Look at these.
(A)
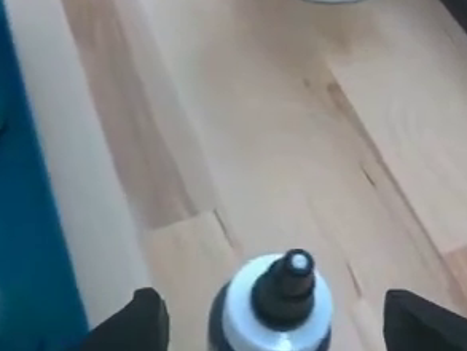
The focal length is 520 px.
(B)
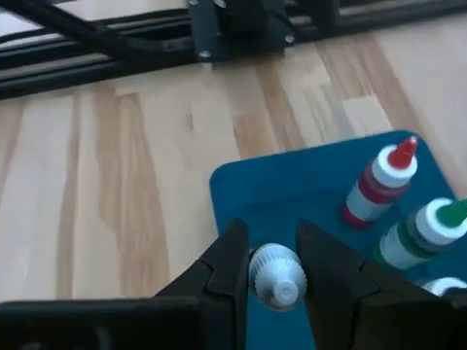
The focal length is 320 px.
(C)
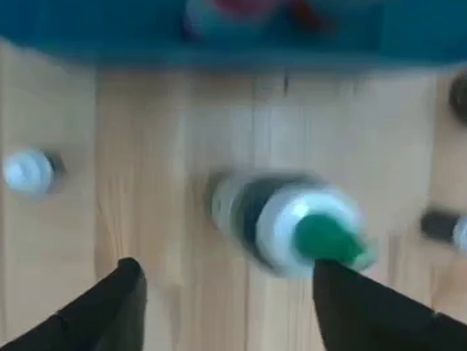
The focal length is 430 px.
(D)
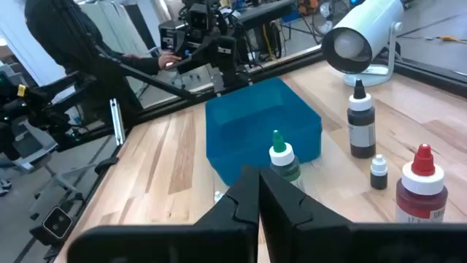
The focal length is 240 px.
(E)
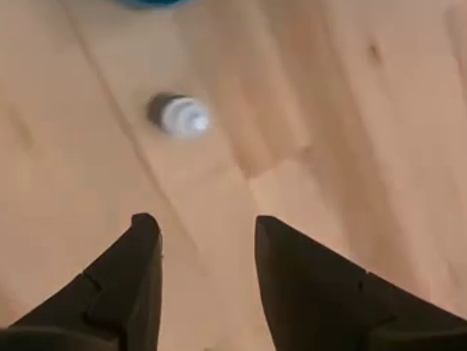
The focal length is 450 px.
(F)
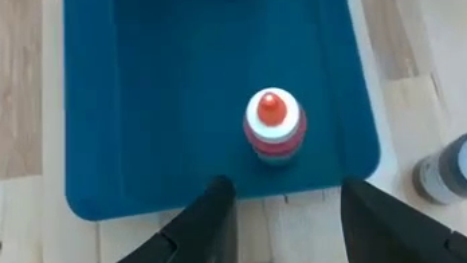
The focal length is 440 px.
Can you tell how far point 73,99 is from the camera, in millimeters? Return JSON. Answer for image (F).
{"answer_mm": 280}
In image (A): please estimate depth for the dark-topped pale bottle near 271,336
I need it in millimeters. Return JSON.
{"answer_mm": 121}
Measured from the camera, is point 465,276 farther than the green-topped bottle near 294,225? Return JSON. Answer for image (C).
{"answer": true}
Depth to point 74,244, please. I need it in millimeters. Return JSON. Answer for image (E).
{"answer_mm": 222}
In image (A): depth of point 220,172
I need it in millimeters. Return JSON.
{"answer_mm": 258}
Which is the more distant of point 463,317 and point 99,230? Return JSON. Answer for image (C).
{"answer": "point 463,317"}
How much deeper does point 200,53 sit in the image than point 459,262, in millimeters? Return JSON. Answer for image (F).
{"answer_mm": 280}
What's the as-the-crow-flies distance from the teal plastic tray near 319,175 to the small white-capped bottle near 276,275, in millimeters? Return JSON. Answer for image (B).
{"answer_mm": 221}
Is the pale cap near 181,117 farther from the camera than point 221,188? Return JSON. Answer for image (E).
{"answer": false}
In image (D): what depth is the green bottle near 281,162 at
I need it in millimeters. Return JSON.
{"answer_mm": 269}
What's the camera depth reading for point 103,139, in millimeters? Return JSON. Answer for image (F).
{"answer_mm": 317}
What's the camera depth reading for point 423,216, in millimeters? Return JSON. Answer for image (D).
{"answer_mm": 196}
